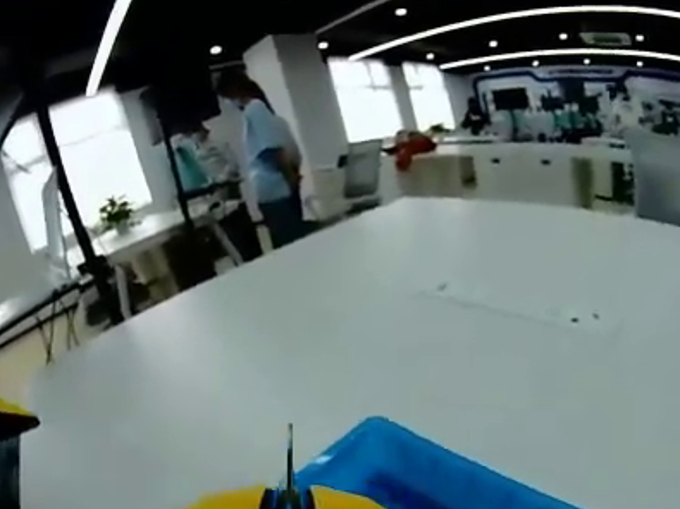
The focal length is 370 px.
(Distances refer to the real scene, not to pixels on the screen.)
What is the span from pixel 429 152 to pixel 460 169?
0.315 metres

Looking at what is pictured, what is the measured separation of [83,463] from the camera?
0.258 m

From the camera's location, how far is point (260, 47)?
12.365 ft

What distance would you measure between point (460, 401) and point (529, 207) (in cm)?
73.4

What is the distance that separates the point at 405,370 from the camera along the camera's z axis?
0.348 meters

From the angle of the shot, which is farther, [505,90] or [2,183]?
[505,90]

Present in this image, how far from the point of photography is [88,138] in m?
3.422

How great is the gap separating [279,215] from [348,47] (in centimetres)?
404.4

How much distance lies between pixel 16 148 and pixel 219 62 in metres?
2.809

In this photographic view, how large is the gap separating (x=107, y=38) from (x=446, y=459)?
3.382m

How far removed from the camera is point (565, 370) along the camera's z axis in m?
0.293

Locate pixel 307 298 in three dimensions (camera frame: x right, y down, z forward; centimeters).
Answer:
(-5.1, 6.9, 56.4)

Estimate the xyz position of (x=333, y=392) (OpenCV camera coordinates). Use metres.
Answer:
(-0.005, 0.133, 0.333)

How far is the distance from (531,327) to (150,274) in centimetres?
309.1

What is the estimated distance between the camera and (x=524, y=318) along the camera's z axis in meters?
0.392

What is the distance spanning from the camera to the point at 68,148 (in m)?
3.265

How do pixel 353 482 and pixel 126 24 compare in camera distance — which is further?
pixel 126 24

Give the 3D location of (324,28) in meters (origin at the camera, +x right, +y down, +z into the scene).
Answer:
(-0.074, -2.907, 4.006)

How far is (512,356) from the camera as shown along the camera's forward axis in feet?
1.093

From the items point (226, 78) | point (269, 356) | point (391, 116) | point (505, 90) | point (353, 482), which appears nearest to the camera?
point (353, 482)

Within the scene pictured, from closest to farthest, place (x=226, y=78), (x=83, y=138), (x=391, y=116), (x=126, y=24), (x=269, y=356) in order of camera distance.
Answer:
(x=269, y=356), (x=226, y=78), (x=126, y=24), (x=83, y=138), (x=391, y=116)

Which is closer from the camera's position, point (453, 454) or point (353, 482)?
point (453, 454)

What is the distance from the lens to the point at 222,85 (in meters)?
1.890
